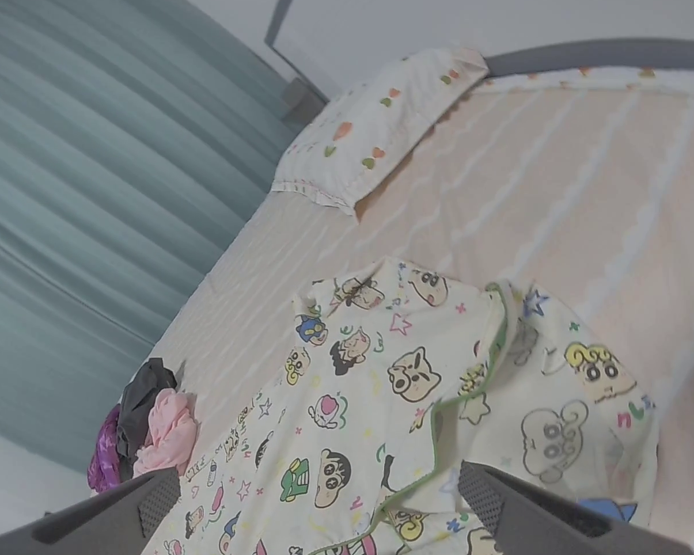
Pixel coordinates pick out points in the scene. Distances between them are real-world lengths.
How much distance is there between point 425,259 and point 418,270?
4.9 centimetres

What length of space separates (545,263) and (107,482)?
93.3cm

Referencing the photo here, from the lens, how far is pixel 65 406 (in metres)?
1.40

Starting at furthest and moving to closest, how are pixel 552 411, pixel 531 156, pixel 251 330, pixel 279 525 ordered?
1. pixel 251 330
2. pixel 531 156
3. pixel 279 525
4. pixel 552 411

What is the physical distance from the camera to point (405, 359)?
0.25 metres

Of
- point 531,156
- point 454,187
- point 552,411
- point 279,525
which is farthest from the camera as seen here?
point 454,187

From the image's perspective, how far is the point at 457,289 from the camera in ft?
0.78

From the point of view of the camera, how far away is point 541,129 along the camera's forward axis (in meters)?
0.33

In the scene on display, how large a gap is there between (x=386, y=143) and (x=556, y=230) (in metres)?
0.34

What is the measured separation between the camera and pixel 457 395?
6.90 inches

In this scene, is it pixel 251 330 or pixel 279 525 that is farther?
pixel 251 330

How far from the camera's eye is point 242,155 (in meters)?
1.47

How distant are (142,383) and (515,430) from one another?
785mm

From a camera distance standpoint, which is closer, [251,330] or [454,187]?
[454,187]

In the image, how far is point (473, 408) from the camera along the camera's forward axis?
18.3 cm

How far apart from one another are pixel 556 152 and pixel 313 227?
45.1 centimetres

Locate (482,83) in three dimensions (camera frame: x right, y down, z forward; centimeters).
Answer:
(26.5, -37.5, 51.0)

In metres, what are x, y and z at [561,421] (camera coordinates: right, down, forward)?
(0.131, 0.080, 0.146)

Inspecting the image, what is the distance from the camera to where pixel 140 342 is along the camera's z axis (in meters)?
1.52

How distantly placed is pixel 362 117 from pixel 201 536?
709 millimetres

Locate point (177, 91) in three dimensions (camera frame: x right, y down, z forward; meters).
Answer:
(-0.802, -0.960, 1.234)

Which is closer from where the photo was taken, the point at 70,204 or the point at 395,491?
the point at 395,491

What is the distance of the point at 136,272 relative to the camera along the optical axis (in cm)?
140.9
